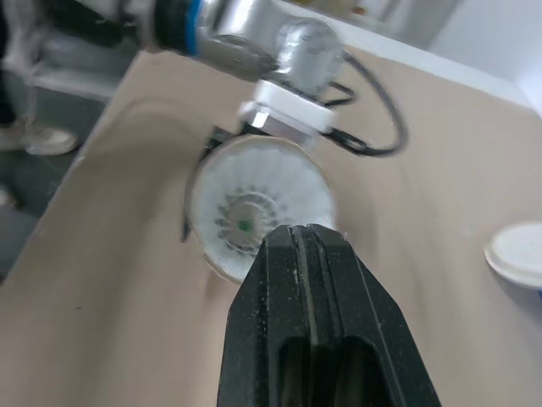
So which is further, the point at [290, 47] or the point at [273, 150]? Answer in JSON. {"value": "point at [290, 47]"}
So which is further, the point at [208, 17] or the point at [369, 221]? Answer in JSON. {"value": "point at [369, 221]"}
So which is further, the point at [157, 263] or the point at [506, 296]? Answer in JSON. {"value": "point at [506, 296]"}
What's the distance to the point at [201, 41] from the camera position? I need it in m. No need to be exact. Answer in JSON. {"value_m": 0.26}
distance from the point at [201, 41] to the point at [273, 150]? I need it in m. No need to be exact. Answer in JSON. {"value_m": 0.14}
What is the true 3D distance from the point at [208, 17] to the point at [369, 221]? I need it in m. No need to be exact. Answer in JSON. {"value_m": 0.25}
